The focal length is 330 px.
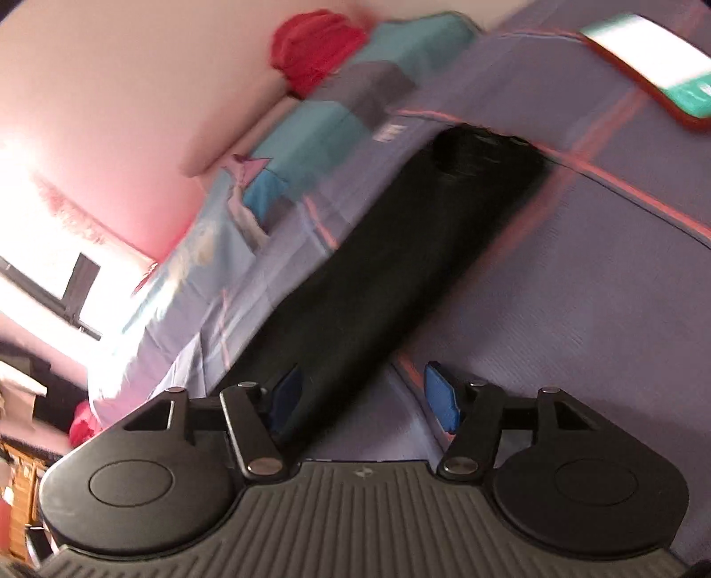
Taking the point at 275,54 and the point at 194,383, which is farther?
the point at 275,54

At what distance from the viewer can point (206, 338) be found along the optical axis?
1.121ft

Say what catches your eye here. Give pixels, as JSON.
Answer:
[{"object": "pants", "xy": [400, 266]}, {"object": "red case", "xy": [649, 58]}]

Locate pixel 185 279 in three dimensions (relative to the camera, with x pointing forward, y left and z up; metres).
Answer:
(0.766, 0.449, 0.027)

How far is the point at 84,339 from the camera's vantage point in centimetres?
163.6

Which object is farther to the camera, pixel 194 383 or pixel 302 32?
pixel 302 32

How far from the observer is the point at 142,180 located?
1131 millimetres

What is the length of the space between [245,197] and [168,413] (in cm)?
72.4

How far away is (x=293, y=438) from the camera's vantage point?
16.1cm

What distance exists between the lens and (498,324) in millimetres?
124

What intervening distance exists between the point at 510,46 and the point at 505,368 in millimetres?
283

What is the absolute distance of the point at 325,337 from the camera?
0.165 m

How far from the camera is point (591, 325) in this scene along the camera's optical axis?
0.313 ft

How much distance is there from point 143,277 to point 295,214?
4.839ft

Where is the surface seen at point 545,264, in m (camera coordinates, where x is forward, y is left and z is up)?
(0.120, -0.074, 0.010)

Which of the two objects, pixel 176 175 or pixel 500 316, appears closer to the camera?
pixel 500 316

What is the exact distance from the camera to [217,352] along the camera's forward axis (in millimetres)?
306

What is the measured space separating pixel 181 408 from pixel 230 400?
14 mm
